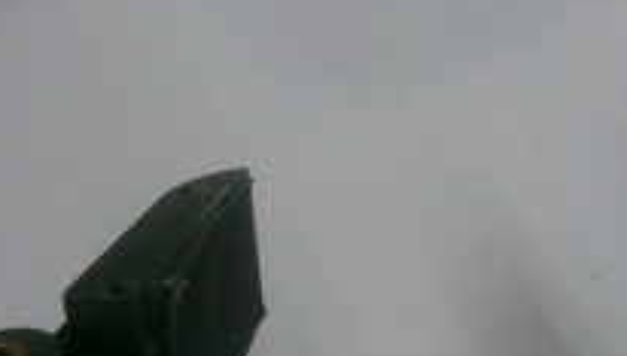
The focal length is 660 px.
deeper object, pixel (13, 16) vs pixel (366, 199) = pixel (13, 16)
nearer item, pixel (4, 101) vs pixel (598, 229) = pixel (598, 229)
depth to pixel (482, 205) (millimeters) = 172
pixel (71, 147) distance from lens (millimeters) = 230
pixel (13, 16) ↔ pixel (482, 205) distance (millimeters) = 202
